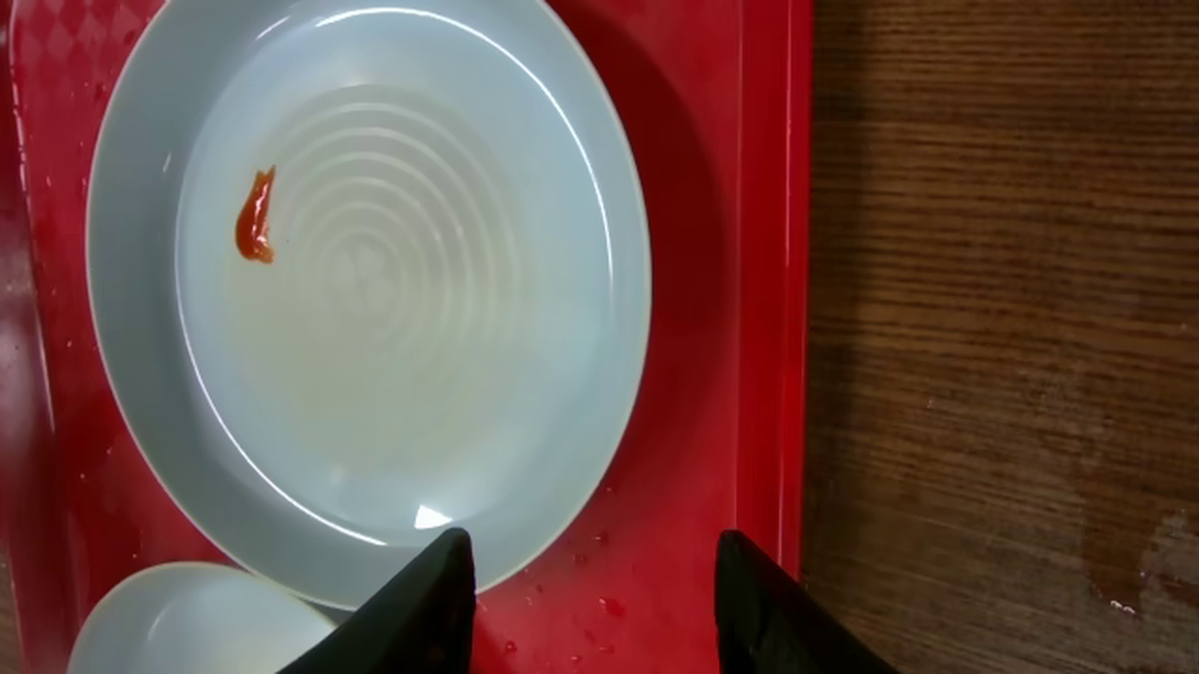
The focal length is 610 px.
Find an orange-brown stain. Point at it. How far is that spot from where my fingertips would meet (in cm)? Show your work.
Where the fingertips would meet: at (592, 558), depth ≈ 9.5 cm
Orange-brown stain: at (253, 214), depth ≈ 19.3 cm
Forward = object depth - fingertip depth = 19.3 - 9.5 = 9.8 cm
Right of the fingertips ≈ -10.8 cm
Down from the fingertips ≈ -7.3 cm
Straight-line distance = sqrt(forward^2 + right^2 + down^2) = sqrt(9.8^2 + (-10.8)^2 + (-7.3)^2) = 16.3 cm
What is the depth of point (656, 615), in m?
0.16
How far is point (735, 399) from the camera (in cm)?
15.0
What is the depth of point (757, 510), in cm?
15.1
